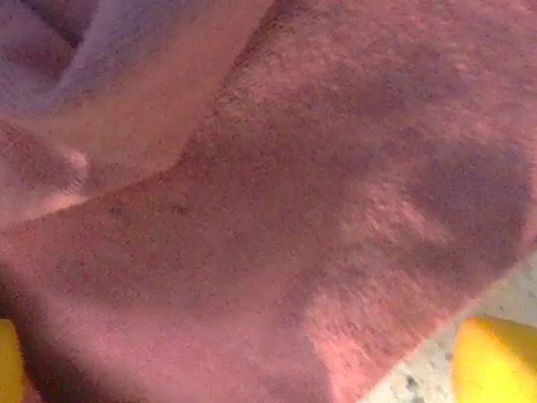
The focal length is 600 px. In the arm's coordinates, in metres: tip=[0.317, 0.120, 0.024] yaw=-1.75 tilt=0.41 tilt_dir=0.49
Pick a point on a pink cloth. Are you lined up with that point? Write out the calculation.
Pink cloth: pixel (272, 214)
Where the gripper would land: (254, 316)
Error right in the picture ~ 0.003 m
Error up in the picture ~ 0.019 m
Picture right, in the arm's axes = (cos(yaw), sin(yaw)) = (cos(-1.75), sin(-1.75)) = (-0.178, -0.984)
Picture up, in the arm's axes = (-sin(yaw), cos(yaw)) = (0.984, -0.178)
Move = error right * picture right + error up * picture up = 0.003 * (-0.178, -0.984) + 0.019 * (0.984, -0.178) = (0.018, -0.006) m
Goal = tip + move = (0.317, 0.120) + (0.018, -0.006) = (0.335, 0.114) m
Distance to move = sqrt(0.018**2 + (-0.006)**2) = 0.019 m
Lined up (within 0.02 m)? 0.019 < 0.02, so yes
